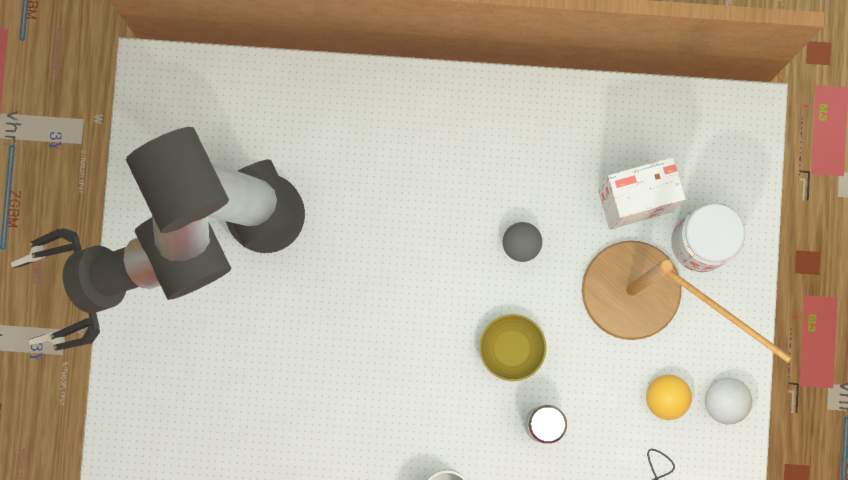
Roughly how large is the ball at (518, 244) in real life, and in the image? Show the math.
Physical size ≈ 5.5 cm
Endpoints: (508, 255), (536, 228)
Size in the image = √((536 − 508)² + (255 − 228)²) = 39 px
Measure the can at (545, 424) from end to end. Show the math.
Physical size ≈ 5.7 cm
Endpoints: (524, 424), (566, 424)
Size in the image = 566 − 524 = 42 px
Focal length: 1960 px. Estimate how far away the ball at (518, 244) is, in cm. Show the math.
Distance from the camera = focal length × physical size / size in the image = 1960 × 5.5 / 39 = 276.4 cm
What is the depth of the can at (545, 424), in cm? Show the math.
Distance from the camera = focal length × physical size / size in the image = 1960 × 5.7 / 42 = 266.0 cm
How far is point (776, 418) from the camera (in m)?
3.51
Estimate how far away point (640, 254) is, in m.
2.82
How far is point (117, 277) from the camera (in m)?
2.43
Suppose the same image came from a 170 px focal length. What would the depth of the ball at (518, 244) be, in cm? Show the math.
Distance from the camera = focal length × physical size / size in the image = 170 × 5.5 / 39 = 24.0 cm
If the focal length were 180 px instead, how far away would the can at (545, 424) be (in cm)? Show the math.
Distance from the camera = focal length × physical size / size in the image = 180 × 5.7 / 42 = 24.4 cm
